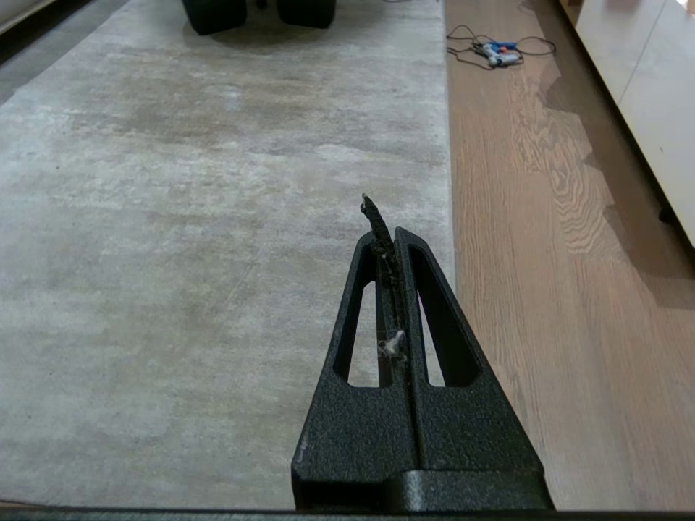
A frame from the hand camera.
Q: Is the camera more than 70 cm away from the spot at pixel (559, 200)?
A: Yes
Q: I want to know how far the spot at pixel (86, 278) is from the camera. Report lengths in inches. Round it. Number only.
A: 40
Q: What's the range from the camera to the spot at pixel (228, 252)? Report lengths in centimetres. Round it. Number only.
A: 108
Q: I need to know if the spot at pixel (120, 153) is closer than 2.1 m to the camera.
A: Yes
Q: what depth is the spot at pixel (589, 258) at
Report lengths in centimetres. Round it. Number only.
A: 108
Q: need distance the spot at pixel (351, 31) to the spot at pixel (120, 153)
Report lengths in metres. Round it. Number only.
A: 1.09
